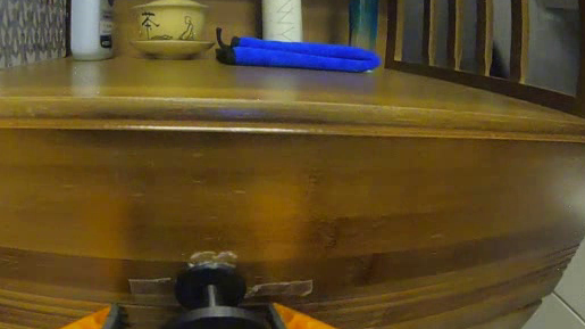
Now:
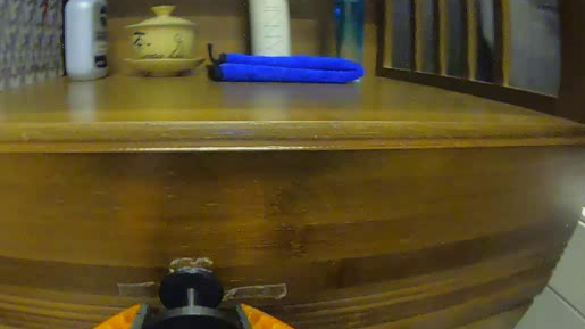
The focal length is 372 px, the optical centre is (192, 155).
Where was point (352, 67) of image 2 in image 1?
[367, 57]
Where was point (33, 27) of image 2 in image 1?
[37, 5]
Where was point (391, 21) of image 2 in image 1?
[403, 14]
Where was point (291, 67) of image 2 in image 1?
[306, 54]
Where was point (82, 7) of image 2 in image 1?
out of view
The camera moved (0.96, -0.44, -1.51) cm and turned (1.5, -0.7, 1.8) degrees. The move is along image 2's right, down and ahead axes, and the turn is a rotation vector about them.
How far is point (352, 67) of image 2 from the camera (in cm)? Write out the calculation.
In image 1: (367, 57)
Lens distortion: too large to triangulate
Depth by eye ≈ 30.4 cm
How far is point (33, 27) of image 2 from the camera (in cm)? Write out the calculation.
In image 1: (37, 5)
Lens distortion: too large to triangulate
Depth by eye ≈ 33.5 cm
